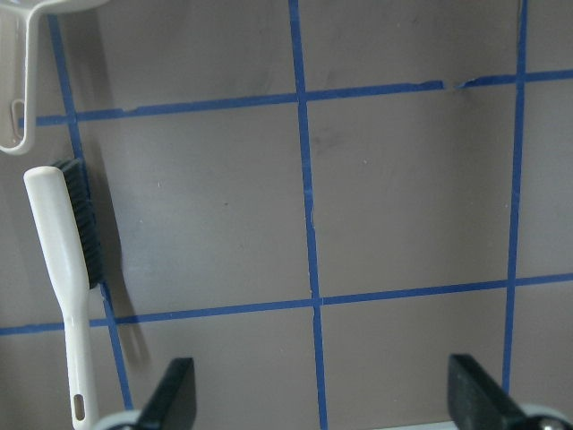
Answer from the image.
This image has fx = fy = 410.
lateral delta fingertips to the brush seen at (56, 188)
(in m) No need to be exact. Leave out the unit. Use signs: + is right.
-0.23

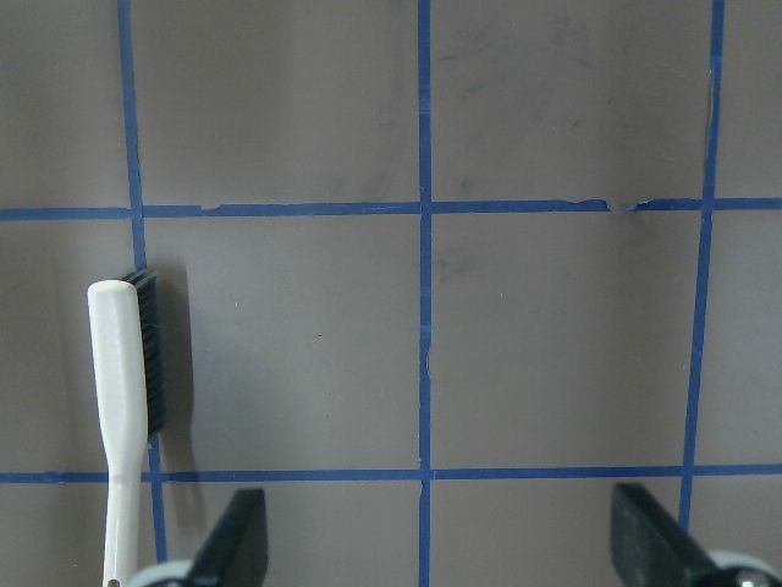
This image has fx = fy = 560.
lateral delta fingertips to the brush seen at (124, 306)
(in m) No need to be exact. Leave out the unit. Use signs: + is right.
-0.22

